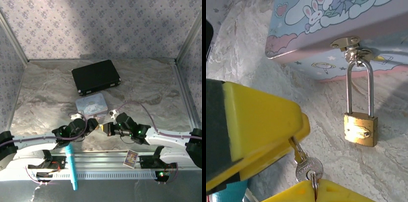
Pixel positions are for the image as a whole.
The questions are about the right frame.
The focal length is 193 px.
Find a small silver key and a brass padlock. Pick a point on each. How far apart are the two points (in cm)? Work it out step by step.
Small silver key: pixel (309, 169), depth ≈ 9.6 cm
Brass padlock: pixel (360, 128), depth ≈ 16.4 cm
Difference in the image plane ≈ 4.5 cm
Depth difference = 16.4 − 9.6 = 6.8 cm
Straight-line distance = √(difference in the image plane² + depth difference²) = √(4.5² + 6.8²) = 8.2 cm
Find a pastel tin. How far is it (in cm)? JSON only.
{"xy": [401, 30], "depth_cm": 11.5}
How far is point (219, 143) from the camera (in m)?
0.07
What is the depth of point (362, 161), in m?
0.18
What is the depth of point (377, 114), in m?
0.18
